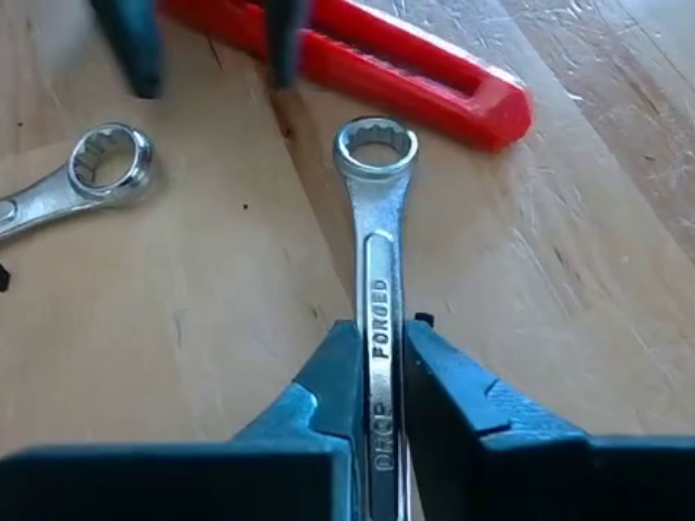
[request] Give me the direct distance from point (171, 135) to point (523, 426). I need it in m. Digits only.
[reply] 0.097
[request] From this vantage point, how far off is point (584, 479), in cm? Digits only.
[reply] 3.7
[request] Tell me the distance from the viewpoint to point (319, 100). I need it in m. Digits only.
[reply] 0.120
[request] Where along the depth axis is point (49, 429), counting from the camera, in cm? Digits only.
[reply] 8.8
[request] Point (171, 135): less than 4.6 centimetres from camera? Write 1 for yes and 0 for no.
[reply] 0
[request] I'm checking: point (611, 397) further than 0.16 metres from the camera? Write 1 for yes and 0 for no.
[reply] 0
